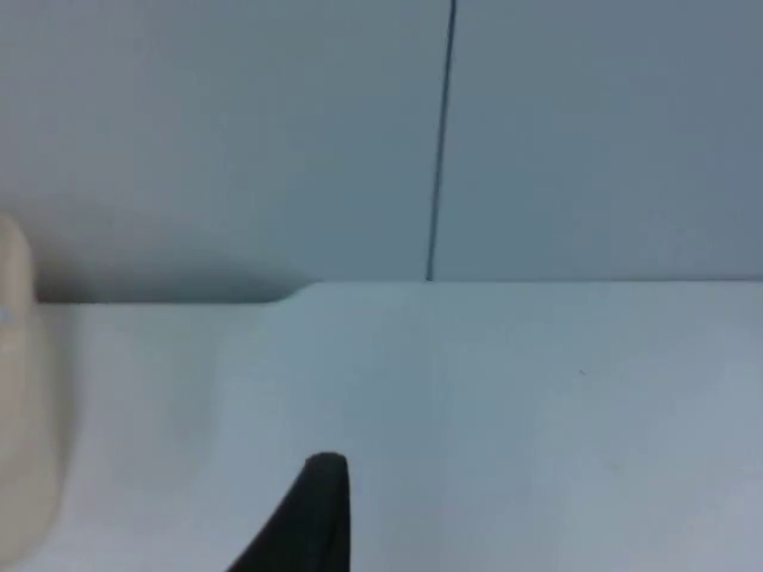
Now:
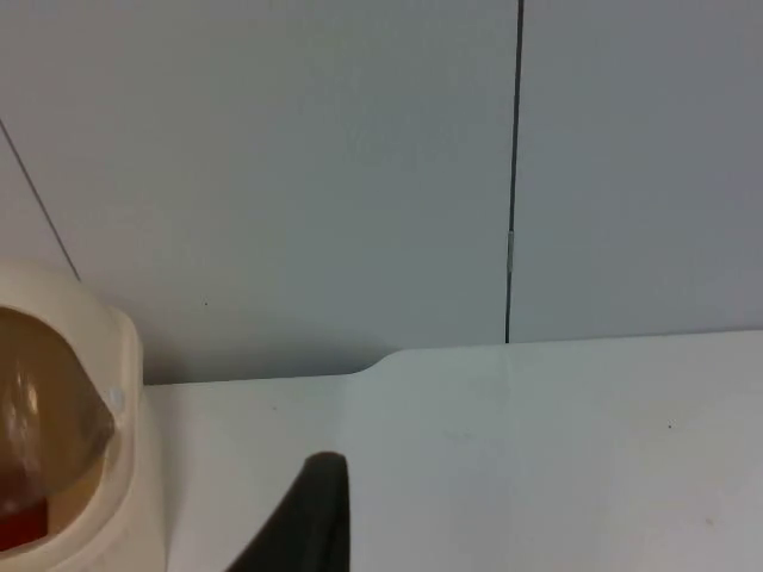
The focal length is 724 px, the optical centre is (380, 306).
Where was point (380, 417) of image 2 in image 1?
[294, 350]
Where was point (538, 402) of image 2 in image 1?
[455, 341]
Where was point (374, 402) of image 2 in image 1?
[289, 334]
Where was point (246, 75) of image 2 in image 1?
out of view
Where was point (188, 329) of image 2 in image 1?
[90, 246]
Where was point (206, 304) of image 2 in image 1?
[110, 220]
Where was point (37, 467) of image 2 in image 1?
out of view
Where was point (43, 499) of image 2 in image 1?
out of view
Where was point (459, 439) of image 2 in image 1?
[374, 375]
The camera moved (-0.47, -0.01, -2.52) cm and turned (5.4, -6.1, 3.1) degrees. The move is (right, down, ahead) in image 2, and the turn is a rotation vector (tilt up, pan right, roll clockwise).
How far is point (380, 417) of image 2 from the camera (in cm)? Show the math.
Match in image 1: (294, 350)
Lens distortion: small
Corrected for the turn = (294, 350) rotated by (-5.4, 6.1, -3.1) degrees = (375, 421)
Disparity in x = 375 - 380 = -5 px, too small to triangulate
Depth ≈ 68.6 cm
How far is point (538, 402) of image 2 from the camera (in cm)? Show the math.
Match in image 1: (455, 341)
Lens distortion: small
Corrected for the turn = (455, 341) rotated by (-5.4, 6.1, -3.1) degrees = (539, 405)
Disparity in y = 405 - 402 = 3 px, too small to triangulate
Depth ≈ 68.4 cm
